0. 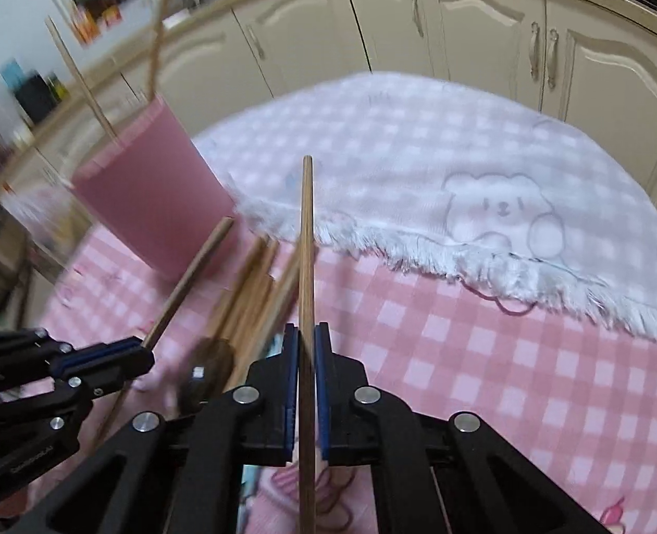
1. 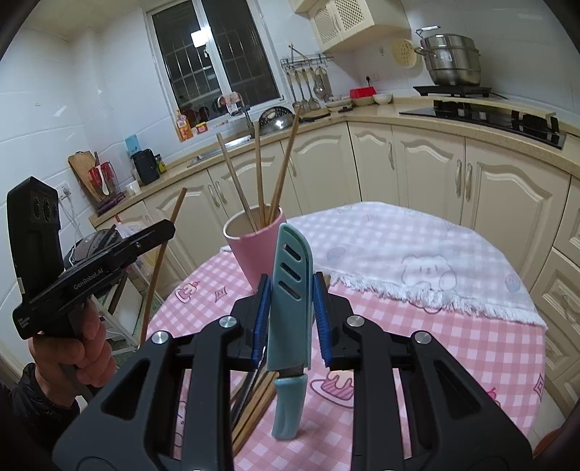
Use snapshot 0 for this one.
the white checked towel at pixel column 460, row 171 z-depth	0.195 m
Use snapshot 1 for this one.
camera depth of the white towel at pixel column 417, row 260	0.273 m
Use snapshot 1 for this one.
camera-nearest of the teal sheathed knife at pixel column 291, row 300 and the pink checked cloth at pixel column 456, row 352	the teal sheathed knife
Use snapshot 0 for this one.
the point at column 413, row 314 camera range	0.158 m
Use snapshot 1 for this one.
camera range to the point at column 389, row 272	0.274 m
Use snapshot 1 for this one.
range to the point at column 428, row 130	0.684 m
